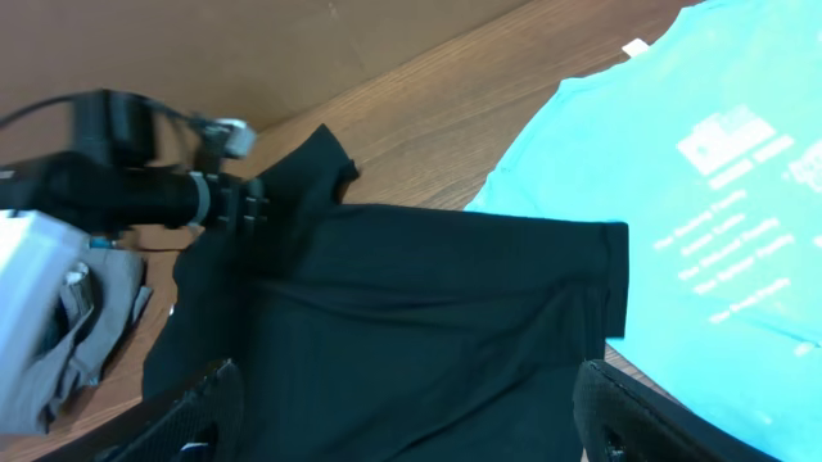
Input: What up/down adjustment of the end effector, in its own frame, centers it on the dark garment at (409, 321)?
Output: 241 millimetres down
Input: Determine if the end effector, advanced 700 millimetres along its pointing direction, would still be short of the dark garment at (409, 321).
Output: no
